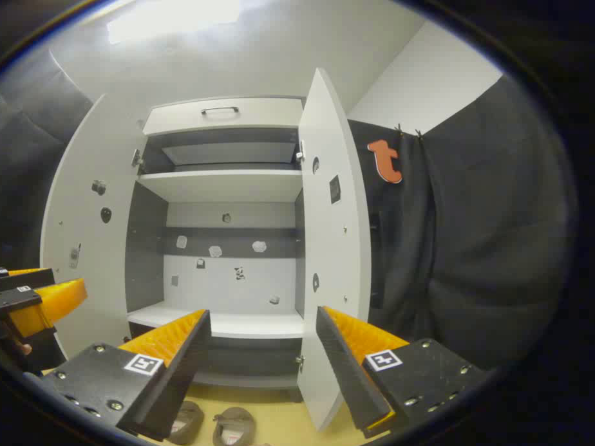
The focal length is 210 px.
For the open white cabinet at (227, 183) versus point (232, 208), the deeper object is point (232, 208).
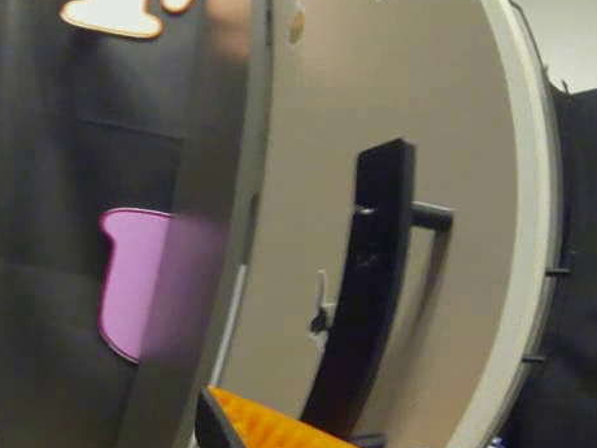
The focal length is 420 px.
For point (300, 235) versus point (225, 421), the deeper object is point (300, 235).
